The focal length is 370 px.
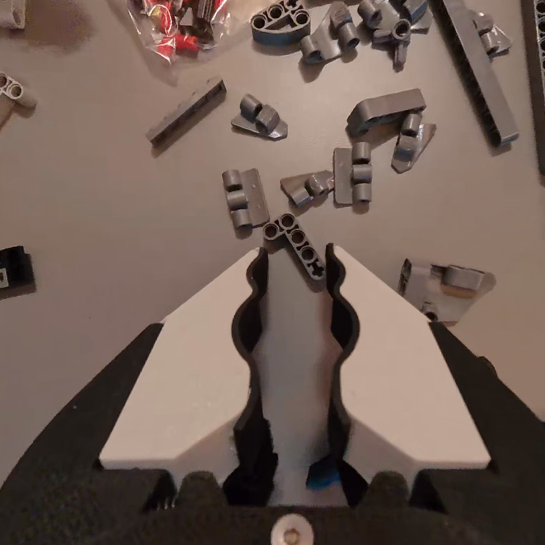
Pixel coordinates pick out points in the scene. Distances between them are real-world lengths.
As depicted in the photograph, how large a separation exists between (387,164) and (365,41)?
0.06 meters

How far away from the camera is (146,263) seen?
0.16m

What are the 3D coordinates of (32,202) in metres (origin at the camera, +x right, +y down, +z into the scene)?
(-0.105, -0.030, 0.172)

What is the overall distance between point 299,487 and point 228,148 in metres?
0.15

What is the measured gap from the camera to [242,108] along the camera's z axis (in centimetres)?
15.8

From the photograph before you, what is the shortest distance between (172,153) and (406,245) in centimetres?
11.0

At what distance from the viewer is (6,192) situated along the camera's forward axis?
173mm

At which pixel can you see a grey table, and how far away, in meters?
(98,321), 0.164 meters

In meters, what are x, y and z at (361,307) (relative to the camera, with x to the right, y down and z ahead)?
(0.025, 0.010, 0.098)

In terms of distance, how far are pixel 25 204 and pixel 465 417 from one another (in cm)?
18.9

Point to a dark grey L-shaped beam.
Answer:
(298, 244)

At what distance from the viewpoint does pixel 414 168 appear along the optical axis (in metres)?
0.15

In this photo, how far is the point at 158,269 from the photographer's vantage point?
163 millimetres

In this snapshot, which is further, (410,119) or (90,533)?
(410,119)

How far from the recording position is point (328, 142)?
0.16 metres

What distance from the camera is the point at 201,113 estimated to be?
167 millimetres

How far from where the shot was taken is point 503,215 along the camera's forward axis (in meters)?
0.15
